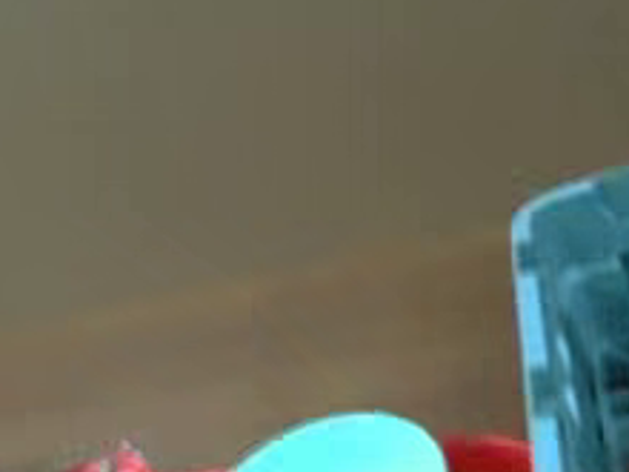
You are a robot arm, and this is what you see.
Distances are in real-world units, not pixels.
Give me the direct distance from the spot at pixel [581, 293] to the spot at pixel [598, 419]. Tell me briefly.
About 2.7 inches.
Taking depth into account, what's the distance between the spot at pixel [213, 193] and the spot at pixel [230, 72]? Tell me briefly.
Looks like 4.1 inches.
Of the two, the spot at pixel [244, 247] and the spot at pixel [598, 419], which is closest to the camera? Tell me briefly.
The spot at pixel [598, 419] is closer to the camera.
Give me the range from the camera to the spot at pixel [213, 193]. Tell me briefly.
The spot at pixel [213, 193] sits about 28.7 inches away.
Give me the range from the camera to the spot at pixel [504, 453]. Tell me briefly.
Somewhere near 18.1 inches.
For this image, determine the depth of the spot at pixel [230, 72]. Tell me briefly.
Looks like 26.4 inches.
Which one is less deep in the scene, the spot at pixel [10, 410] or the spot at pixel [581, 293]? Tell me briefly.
The spot at pixel [581, 293], it seems.
